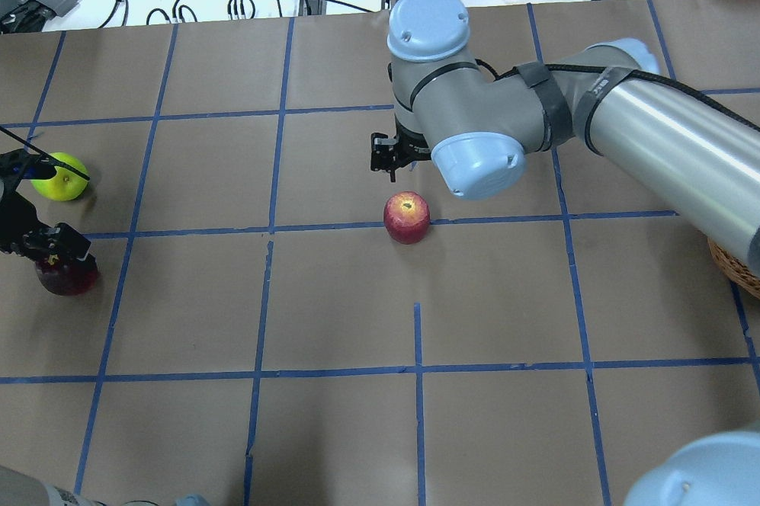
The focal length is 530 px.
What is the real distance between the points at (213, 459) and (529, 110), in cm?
63.4
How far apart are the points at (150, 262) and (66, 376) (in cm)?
20.6
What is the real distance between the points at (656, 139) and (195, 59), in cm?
93.1
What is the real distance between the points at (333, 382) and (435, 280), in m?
0.22
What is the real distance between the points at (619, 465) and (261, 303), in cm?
56.6
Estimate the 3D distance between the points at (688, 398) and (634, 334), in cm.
10.9
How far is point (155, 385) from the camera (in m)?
0.80
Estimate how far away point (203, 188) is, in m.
0.94
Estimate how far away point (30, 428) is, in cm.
77.7
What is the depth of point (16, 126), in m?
1.02
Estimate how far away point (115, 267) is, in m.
0.88
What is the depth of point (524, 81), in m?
0.48
